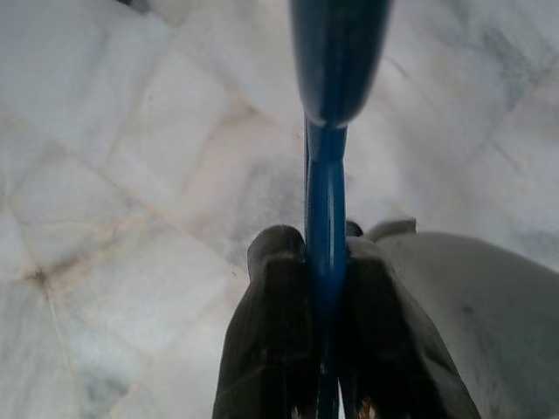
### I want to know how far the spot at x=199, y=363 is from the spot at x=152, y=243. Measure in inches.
9.2 in

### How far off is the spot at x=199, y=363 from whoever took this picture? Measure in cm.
64.5 cm

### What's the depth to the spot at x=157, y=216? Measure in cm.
63.6 cm

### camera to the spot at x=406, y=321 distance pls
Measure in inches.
2.5 in

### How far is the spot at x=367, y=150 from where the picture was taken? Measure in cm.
62.2 cm

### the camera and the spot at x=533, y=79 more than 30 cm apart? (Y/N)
Y

